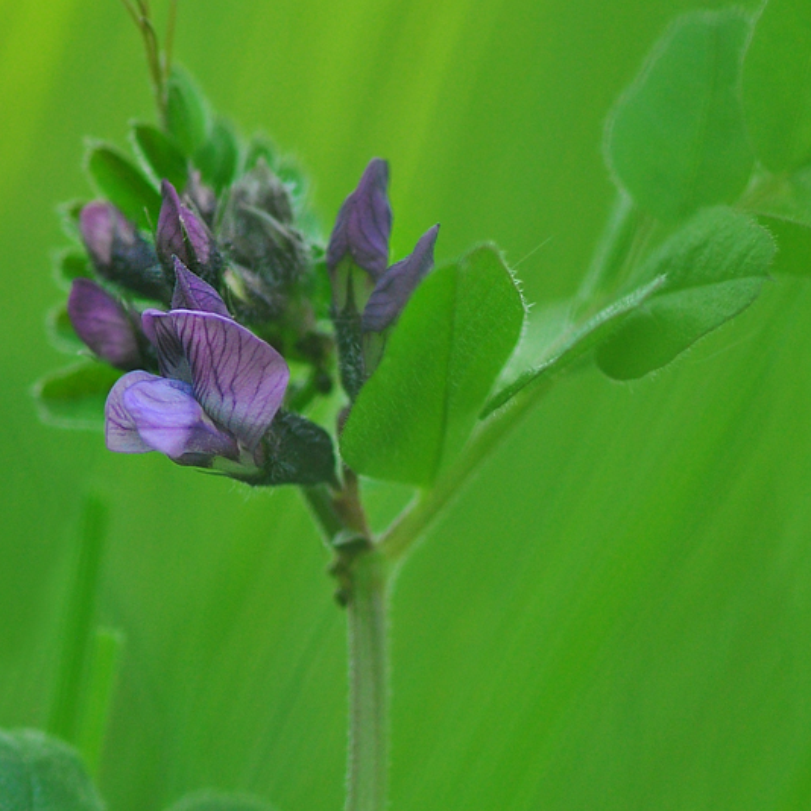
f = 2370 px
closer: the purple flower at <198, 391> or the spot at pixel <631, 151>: The purple flower at <198, 391>
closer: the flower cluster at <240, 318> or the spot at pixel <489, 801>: The flower cluster at <240, 318>
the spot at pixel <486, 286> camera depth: 14 cm
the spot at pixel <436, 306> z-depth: 14 cm
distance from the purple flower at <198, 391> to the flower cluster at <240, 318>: 1 cm
